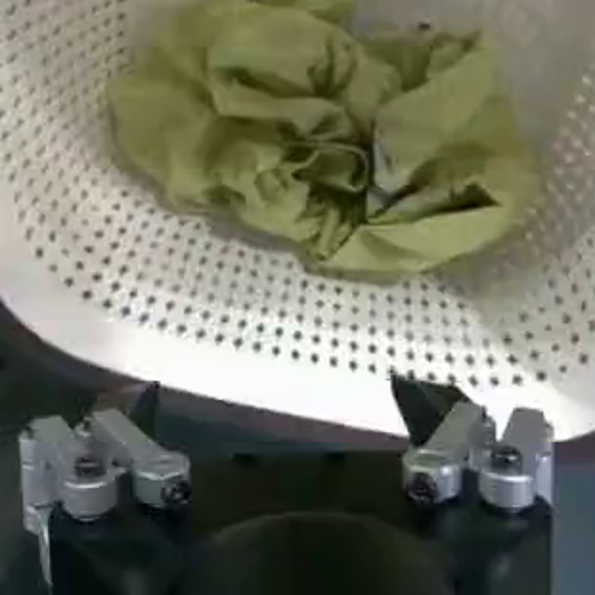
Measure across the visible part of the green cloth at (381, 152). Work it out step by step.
Physical size ≈ 30.4 cm
Opposite edges: (163, 30), (512, 225)
Apparent size = √((512 − 163)² + (225 − 30)²) = 400 px
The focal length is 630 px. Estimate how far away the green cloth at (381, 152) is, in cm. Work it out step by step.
Depth = focal length × physical size ÷ apparent size = 630 × 30.4 ÷ 400 = 47.9 cm
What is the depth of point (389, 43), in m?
0.475
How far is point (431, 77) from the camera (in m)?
0.432
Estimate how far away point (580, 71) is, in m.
0.468
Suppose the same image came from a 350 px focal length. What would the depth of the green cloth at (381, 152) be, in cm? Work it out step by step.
Depth = focal length × physical size ÷ apparent size = 350 × 30.4 ÷ 400 = 26.6 cm
